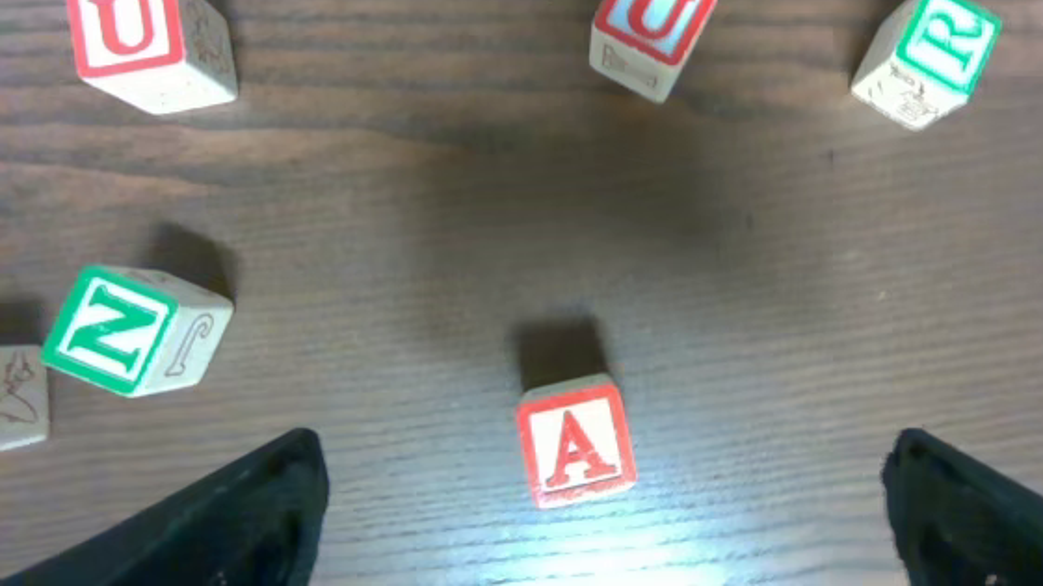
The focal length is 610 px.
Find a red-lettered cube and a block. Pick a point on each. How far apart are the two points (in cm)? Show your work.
Red-lettered cube: at (577, 438), depth ≈ 17.0 cm
Block: at (151, 36), depth ≈ 17.5 cm
Offset in the image plane ≈ 17.0 cm
Depth offset = 17.5 - 17.0 = 0.5 cm
Distance = √(offset in the image plane² + depth offset²) = √(17.0² + 0.5²) = 17.0 cm
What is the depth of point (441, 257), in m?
0.203
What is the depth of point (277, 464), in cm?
8.3
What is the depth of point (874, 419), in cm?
20.6
